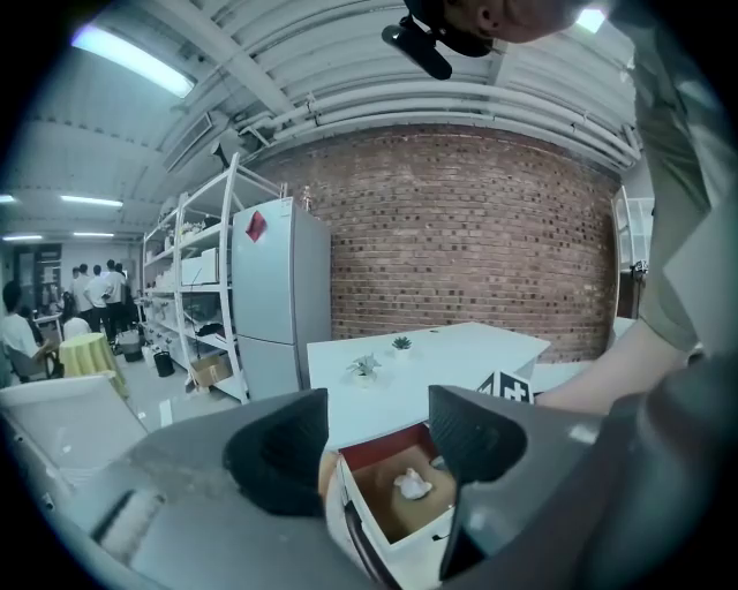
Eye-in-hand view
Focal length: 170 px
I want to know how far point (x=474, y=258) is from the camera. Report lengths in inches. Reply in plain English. Point (x=474, y=258) appears at a camera distance of 45.4 inches.
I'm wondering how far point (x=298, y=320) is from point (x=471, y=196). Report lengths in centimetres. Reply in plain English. From point (x=471, y=196) to point (x=298, y=320) it is 148.2 centimetres.
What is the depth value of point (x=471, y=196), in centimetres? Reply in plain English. The depth of point (x=471, y=196) is 110.1 centimetres.
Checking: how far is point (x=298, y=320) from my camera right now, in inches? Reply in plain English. In camera coordinates, point (x=298, y=320) has a depth of 37.2 inches.
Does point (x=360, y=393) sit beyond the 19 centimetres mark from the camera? yes
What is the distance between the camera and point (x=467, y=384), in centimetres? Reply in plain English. Point (x=467, y=384) lies at roughly 45.0 centimetres from the camera.
